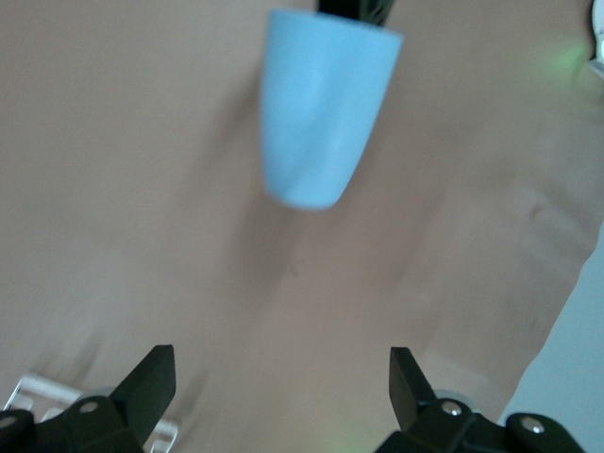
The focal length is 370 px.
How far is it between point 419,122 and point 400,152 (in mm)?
58

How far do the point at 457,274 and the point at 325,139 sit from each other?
51.8 cm

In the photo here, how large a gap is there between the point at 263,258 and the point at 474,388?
1.541 feet

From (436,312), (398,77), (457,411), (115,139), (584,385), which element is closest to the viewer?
(457,411)

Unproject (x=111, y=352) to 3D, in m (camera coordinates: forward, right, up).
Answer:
(0.521, -0.277, -0.175)

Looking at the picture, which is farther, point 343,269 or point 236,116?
point 343,269

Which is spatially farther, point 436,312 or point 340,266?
point 436,312

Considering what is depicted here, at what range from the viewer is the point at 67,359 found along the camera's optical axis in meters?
0.508

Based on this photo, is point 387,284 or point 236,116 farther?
point 387,284

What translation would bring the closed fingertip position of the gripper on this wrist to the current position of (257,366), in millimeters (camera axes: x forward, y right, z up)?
(410, -65, -152)

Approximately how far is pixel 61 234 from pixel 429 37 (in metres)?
0.616

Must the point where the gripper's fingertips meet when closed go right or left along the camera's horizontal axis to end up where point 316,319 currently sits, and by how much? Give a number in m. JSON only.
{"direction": "right", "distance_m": 0.029}

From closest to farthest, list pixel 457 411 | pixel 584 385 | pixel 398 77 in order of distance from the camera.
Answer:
pixel 457 411 < pixel 398 77 < pixel 584 385

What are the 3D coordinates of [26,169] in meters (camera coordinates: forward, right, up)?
(0.470, -0.360, 0.079)

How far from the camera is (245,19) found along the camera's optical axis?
50.8cm

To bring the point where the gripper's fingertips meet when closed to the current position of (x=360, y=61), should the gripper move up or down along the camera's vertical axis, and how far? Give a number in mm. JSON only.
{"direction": "up", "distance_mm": 150}

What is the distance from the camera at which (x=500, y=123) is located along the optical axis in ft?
2.040

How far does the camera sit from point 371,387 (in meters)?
0.625

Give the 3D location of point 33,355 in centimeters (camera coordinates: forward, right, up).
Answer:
(49.8, -37.3, -17.1)

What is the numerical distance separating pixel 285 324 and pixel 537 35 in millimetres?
644

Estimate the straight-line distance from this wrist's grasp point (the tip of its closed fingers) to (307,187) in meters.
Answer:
0.107

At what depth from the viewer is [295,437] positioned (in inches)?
23.78

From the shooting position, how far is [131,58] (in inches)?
18.99

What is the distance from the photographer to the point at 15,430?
0.095 metres

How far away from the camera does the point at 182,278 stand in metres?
0.532

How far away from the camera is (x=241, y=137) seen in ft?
1.729

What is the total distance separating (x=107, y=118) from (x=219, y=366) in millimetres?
390
